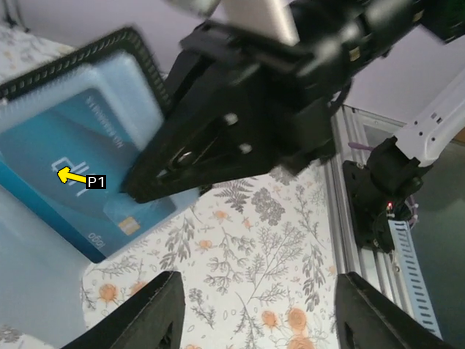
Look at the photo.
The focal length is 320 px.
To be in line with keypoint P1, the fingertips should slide 8.9 cm to the left.
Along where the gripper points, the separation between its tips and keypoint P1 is 5.5 cm.
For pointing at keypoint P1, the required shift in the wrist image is up.
